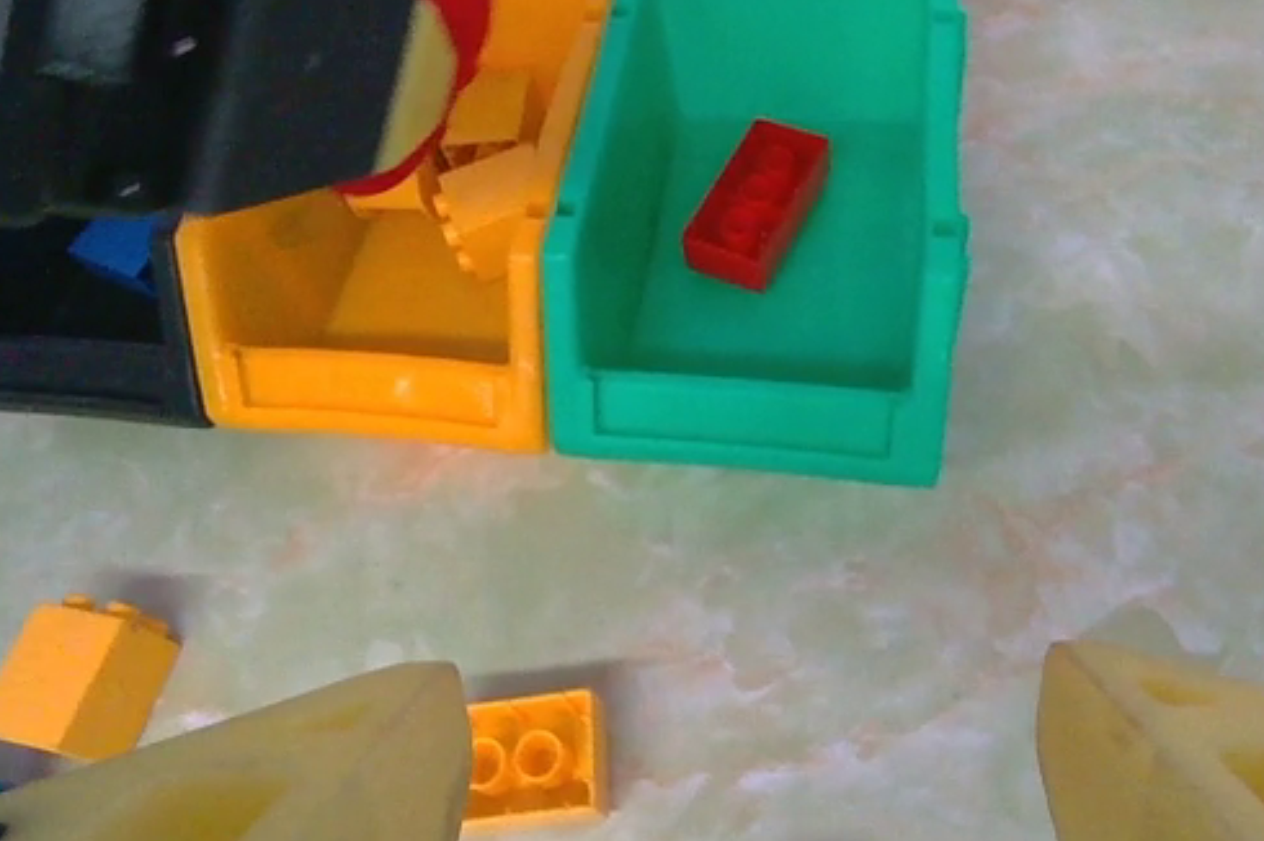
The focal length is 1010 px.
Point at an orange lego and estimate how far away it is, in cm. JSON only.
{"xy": [81, 679], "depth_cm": 29.2}
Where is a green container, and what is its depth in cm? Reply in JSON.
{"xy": [659, 395], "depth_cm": 30.8}
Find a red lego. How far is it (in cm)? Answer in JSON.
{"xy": [757, 207], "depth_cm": 36.9}
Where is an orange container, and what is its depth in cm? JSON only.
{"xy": [344, 318], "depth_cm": 38.6}
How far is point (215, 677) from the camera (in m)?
0.320
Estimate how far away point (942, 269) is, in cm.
28.1
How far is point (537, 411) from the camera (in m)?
0.314
